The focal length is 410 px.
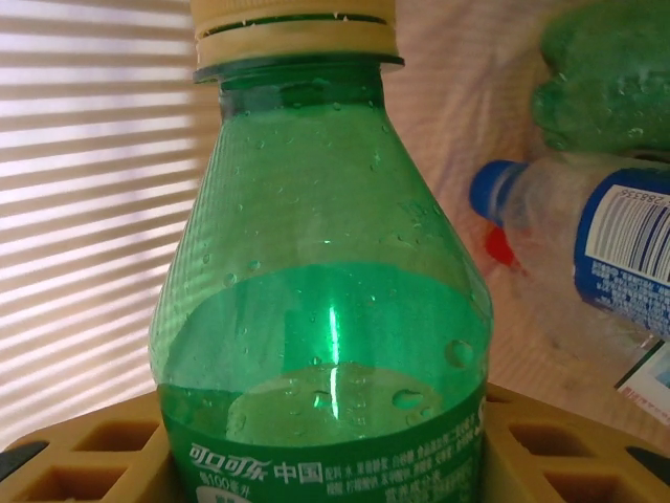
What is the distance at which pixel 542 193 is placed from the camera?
15.3 centimetres

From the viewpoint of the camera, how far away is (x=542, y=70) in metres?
0.179

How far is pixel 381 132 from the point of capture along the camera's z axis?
0.208 ft

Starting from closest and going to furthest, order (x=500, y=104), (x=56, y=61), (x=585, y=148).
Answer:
(x=56, y=61) < (x=585, y=148) < (x=500, y=104)

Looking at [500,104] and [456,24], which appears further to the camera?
[500,104]

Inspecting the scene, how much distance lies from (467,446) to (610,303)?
0.106 m

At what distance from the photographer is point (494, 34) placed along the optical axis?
161 mm

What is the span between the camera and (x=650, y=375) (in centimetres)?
16.3

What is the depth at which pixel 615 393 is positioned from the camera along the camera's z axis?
24.2cm

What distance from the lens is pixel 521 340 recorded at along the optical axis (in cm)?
27.3

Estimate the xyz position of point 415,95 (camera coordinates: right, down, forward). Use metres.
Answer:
(0.031, -0.057, 0.153)

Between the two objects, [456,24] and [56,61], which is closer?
[56,61]

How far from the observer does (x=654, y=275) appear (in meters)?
0.117

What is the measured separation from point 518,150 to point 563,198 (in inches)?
2.54

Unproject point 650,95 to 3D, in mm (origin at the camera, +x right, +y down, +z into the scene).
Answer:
(111, -54, 143)

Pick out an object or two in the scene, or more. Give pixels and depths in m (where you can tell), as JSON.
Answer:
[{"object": "green bottle", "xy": [325, 346], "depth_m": 0.052}, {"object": "clear blue-capped bottle", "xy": [587, 231]}]

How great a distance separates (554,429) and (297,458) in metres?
0.047

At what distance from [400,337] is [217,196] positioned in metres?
0.033
